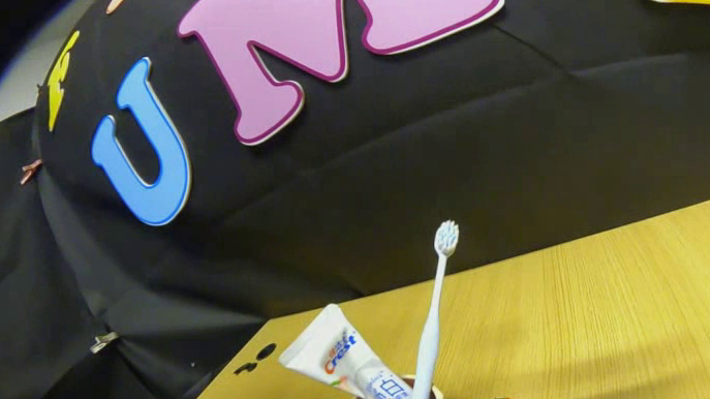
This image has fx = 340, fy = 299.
- Please tell me the depth of point 391,202 as seen from the camera. [inches] Just the number.
= 16.3
- Check the photo: how much farther is point 224,203 than point 605,307, in inches? Just the number.
= 11.3
- Point 220,327 and point 253,53: which one is nearer to the camera?
= point 253,53
- Distance of point 580,349 from camera < 3 in? Answer yes or no.
= No
- Kindly provide the distance between point 580,349 and point 305,270. [inches] Just the number.
= 17.4
